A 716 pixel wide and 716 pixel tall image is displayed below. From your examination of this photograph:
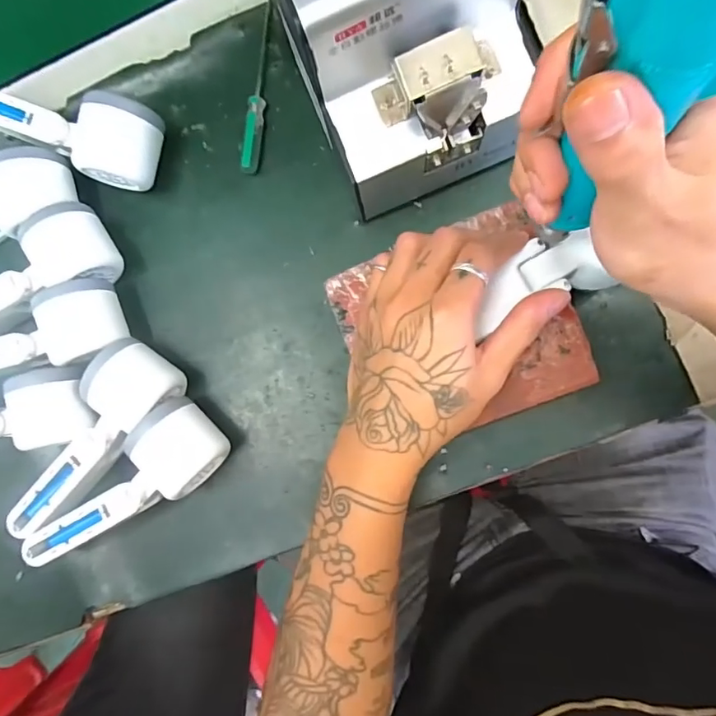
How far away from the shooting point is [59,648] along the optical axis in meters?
1.224

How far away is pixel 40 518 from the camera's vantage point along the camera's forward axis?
35.6cm

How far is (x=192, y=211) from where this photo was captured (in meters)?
0.402

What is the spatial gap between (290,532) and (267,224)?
240 mm

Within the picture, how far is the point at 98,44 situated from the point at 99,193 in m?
0.127

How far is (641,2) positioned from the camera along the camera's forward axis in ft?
0.443

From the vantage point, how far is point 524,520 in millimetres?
488

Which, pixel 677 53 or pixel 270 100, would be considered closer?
pixel 677 53

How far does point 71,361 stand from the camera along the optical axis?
35.7 cm

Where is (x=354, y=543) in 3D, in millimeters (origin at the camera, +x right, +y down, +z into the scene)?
(-3, 110, 295)

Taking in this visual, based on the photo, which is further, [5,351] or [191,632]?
[191,632]

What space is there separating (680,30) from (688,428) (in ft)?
1.514

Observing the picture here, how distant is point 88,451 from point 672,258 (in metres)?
0.370

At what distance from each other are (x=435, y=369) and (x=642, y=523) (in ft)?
1.103

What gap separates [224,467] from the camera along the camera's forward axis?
15.45 inches

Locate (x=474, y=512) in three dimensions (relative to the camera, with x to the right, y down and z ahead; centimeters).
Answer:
(12.5, 16.7, 54.7)

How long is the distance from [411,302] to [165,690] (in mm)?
462

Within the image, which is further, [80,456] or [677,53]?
[80,456]

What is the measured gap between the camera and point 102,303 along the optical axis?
0.364 meters

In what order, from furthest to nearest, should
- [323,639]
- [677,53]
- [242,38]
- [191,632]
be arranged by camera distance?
[191,632]
[242,38]
[323,639]
[677,53]

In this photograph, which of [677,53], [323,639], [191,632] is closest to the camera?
[677,53]

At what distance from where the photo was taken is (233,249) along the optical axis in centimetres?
39.3

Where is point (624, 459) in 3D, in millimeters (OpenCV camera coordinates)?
(261, 100, 508)
